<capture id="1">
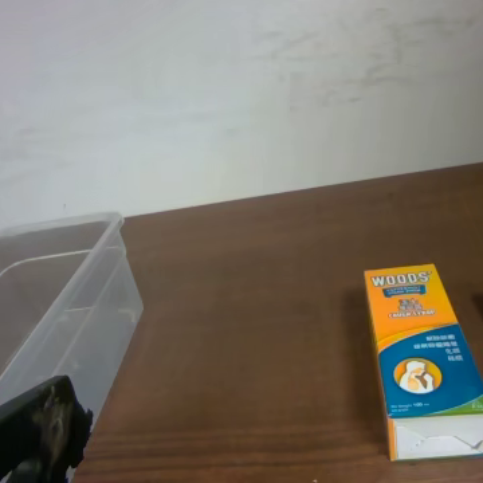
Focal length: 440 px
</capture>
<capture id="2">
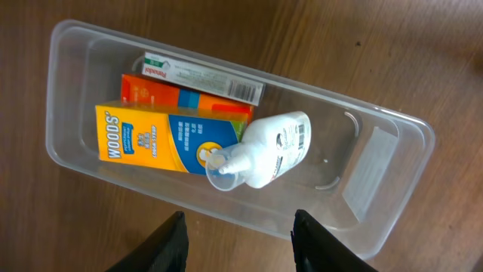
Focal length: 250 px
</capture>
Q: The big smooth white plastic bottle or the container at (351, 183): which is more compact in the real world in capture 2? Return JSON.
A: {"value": "big smooth white plastic bottle"}
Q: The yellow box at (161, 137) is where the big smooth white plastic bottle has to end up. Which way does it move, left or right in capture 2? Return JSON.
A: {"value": "left"}
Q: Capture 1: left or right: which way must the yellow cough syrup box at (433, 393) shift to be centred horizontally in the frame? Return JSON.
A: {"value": "left"}
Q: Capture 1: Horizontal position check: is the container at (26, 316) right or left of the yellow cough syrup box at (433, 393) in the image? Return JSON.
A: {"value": "left"}
